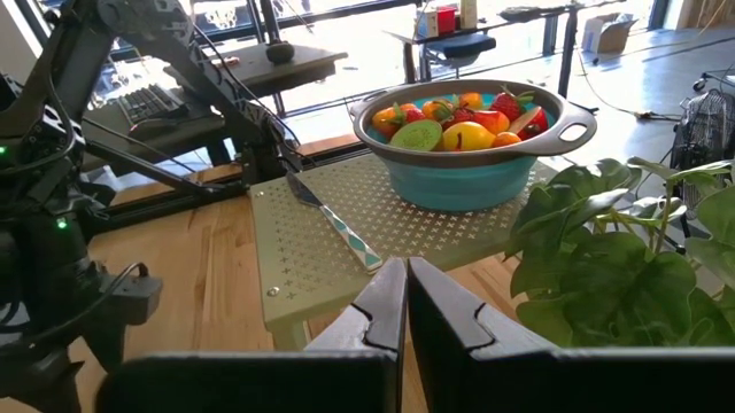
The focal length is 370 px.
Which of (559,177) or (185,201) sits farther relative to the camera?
(185,201)

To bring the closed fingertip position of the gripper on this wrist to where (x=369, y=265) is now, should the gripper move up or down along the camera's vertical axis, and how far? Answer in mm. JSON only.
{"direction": "down", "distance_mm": 28}

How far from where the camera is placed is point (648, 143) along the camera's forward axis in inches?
93.23

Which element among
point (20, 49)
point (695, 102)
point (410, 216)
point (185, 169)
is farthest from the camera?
point (20, 49)

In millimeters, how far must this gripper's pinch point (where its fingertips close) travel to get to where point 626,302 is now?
172

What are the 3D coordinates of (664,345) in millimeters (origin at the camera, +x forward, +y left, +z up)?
(196, -154, -74)

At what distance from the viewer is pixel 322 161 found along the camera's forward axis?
83.4 cm

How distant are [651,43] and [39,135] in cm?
552.5

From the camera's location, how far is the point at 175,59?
0.51 meters

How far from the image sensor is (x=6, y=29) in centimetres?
261.5

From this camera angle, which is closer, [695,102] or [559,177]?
[559,177]

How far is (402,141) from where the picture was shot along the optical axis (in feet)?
1.07

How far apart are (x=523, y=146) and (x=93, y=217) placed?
769 mm

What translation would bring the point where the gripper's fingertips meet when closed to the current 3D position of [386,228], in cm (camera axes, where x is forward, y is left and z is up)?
(24.0, 0.0, -0.2)

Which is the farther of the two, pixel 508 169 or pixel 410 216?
pixel 410 216

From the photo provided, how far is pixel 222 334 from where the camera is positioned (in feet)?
1.52

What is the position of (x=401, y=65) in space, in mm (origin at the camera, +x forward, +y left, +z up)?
(3558, -252, 1348)

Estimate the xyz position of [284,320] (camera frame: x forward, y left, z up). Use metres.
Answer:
(0.275, 0.067, -0.084)

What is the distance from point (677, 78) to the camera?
3.21 metres

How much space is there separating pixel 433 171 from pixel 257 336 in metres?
0.31

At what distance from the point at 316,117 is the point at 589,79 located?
102.54 inches

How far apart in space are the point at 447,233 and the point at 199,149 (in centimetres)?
89.1

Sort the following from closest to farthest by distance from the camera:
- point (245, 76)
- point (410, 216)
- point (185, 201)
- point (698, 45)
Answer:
point (410, 216)
point (185, 201)
point (245, 76)
point (698, 45)

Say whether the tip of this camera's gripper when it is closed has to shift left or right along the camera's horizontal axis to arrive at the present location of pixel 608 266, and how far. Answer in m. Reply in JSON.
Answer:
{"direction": "right", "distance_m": 0.127}

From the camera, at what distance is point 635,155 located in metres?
2.28

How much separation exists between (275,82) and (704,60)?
433.2 centimetres

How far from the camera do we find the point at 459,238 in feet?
1.06
